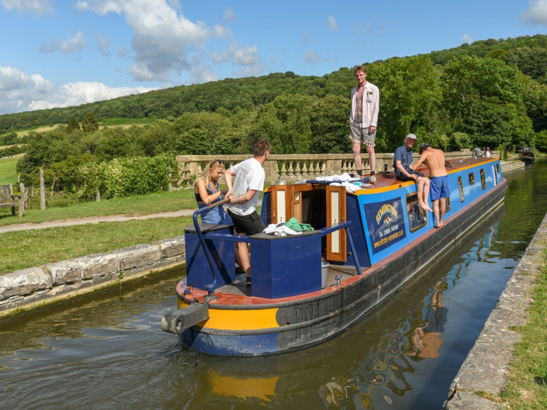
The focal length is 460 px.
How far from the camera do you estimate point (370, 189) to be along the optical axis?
6.64 metres

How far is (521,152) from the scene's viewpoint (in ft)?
151

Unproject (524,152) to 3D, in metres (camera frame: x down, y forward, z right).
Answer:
(-4.45, 38.92, 21.19)

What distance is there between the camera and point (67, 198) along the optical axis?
1721 cm

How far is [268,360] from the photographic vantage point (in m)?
4.83

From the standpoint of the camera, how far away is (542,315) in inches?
180

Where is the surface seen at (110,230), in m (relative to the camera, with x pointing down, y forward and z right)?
(0.52, 9.64, -3.36)

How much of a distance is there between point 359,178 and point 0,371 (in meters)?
5.39

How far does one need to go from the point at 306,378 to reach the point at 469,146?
142ft

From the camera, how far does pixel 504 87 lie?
47758mm

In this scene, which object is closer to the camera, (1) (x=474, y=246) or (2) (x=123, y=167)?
(1) (x=474, y=246)

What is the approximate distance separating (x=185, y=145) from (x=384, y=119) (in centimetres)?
2919

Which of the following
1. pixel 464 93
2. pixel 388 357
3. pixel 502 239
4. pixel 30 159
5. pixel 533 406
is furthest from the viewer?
pixel 30 159

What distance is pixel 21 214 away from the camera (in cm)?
1159

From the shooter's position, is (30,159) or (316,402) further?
(30,159)

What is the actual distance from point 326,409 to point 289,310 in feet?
3.70

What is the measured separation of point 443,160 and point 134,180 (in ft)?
33.8

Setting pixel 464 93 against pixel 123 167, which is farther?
pixel 464 93

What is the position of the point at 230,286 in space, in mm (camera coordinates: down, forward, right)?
(973, 5542, -508)

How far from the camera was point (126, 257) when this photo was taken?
764 cm

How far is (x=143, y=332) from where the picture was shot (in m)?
5.73

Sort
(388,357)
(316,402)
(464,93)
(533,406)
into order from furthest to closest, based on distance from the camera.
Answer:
(464,93) > (388,357) > (316,402) > (533,406)

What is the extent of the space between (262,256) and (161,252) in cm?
382
